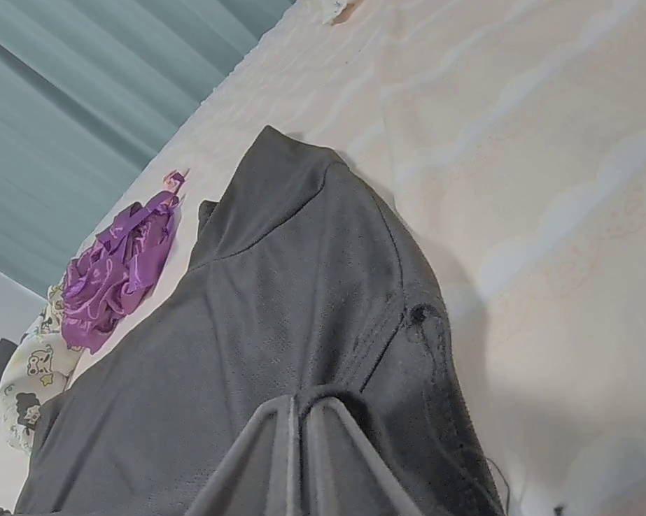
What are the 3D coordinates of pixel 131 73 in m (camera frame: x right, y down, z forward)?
(-0.884, -0.843, 1.398)

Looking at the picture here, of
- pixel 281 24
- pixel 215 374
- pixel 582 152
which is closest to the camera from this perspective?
pixel 582 152

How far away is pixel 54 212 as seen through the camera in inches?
73.22

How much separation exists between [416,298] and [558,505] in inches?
3.28

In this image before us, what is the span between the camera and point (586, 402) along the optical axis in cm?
8.8

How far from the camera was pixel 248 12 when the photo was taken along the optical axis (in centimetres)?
130.1

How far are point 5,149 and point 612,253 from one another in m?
2.393

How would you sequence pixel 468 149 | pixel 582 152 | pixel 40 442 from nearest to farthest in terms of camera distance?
1. pixel 582 152
2. pixel 468 149
3. pixel 40 442

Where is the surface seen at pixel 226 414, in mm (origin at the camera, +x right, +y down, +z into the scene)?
(-52, 88, 191)

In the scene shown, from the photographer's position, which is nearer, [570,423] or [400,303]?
[570,423]

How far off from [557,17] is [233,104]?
651mm

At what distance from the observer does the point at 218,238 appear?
0.319m

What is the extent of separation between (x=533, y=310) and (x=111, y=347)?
463 millimetres

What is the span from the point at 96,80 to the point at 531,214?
1890mm

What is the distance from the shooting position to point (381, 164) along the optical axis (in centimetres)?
21.8

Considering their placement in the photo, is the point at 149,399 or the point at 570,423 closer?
the point at 570,423

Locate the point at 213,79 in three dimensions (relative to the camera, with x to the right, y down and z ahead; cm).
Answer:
(-49.8, -81.1, 148.3)

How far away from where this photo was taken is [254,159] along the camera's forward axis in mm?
333

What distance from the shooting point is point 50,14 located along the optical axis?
110.9cm

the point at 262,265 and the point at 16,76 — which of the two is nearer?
the point at 262,265

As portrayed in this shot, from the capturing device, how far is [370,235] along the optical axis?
0.593 ft

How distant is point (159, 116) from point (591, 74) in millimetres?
1806

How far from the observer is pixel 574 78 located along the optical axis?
14.0 centimetres
